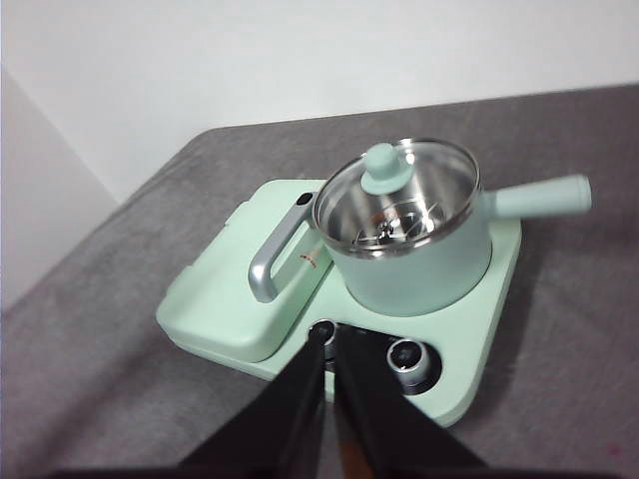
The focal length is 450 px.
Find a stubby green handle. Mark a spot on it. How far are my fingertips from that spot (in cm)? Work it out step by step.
Where the fingertips would meet: at (331, 346), depth ≈ 12.3 cm
Stubby green handle: at (564, 195), depth ≈ 37.6 cm
Ahead = object depth - fingertip depth = 37.6 - 12.3 = 25.3 cm
Right of the fingertips ≈ 19.6 cm
Down from the fingertips ≈ -6.5 cm
Distance = sqrt(ahead^2 + right^2 + down^2) = sqrt(25.3^2 + 19.6^2 + (-6.5)^2) = 32.7 cm
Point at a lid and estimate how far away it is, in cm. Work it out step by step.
Pixel: (402, 195)
Opposite edges: (312, 212), (478, 180)
Apparent size = sqrt((478 - 312)^2 + (212 - 180)^2) = 169 px
Actual size ≈ 15.6 cm
Distance from the camera = focal length * actual size / apparent size = 450 * 15.6 / 169 = 41.5 cm
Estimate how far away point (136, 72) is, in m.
1.067
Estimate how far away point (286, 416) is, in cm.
7.9
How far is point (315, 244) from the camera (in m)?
0.497
